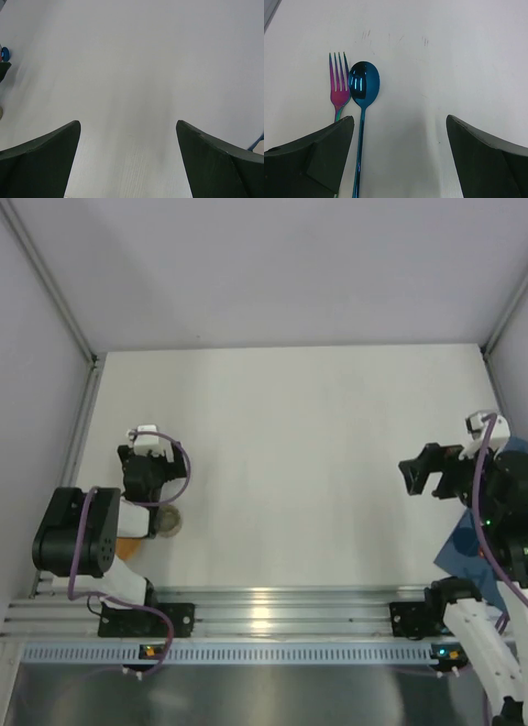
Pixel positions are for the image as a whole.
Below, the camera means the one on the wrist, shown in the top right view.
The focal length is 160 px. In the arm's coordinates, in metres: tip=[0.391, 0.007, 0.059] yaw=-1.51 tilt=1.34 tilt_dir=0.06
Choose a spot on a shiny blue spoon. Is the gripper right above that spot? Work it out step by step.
Shiny blue spoon: at (363, 86)
Going straight down, the gripper lands at: (400, 131)
Error right in the image ≈ -0.043 m
Error up in the image ≈ 0.051 m
Image right, in the arm's axes = (cos(yaw), sin(yaw)) = (cos(-1.51), sin(-1.51)) = (0.061, -0.998)
Image up, in the arm's axes = (-sin(yaw), cos(yaw)) = (0.998, 0.061)
Move = error right × image right + error up × image up = -0.043 × (0.061, -0.998) + 0.051 × (0.998, 0.061) = (0.048, 0.046) m
Target = tip + move = (0.391, 0.007) + (0.048, 0.046) = (0.439, 0.053) m
Distance to move = √(0.048² + 0.046²) = 0.066 m
Lined up (within 0.02 m)? 0.066 ≥ 0.02, so no
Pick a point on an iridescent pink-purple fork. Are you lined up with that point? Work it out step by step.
Iridescent pink-purple fork: at (338, 78)
Going straight down, the gripper lands at: (400, 131)
Error right in the image ≈ -0.082 m
Error up in the image ≈ 0.071 m
Image right, in the arm's axes = (cos(yaw), sin(yaw)) = (cos(-1.51), sin(-1.51)) = (0.061, -0.998)
Image up, in the arm's axes = (-sin(yaw), cos(yaw)) = (0.998, 0.061)
Move = error right × image right + error up × image up = -0.082 × (0.061, -0.998) + 0.071 × (0.998, 0.061) = (0.066, 0.086) m
Target = tip + move = (0.391, 0.007) + (0.066, 0.086) = (0.457, 0.093) m
Distance to move = √(0.066² + 0.086²) = 0.108 m
Lined up (within 0.02 m)? 0.108 ≥ 0.02, so no
